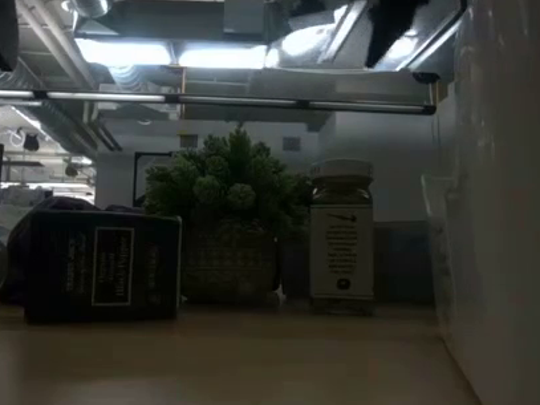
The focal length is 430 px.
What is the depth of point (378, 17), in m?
0.473
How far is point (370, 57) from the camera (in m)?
0.534
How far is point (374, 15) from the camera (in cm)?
53.5
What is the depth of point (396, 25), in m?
0.470
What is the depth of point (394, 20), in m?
0.469
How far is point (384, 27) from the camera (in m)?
0.474
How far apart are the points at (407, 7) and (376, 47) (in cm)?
4.8
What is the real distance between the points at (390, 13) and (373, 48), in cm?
3.8
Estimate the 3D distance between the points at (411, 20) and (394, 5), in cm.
7.3
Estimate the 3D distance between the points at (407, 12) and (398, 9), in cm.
1.1
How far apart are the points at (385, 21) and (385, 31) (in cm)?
0.9
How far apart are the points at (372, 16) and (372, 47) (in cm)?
8.6
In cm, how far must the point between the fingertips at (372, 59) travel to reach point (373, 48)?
2.9
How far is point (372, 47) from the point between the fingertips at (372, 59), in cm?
2.9
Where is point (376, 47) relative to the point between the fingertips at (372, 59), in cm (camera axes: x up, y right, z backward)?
0.3, -0.6, 2.9
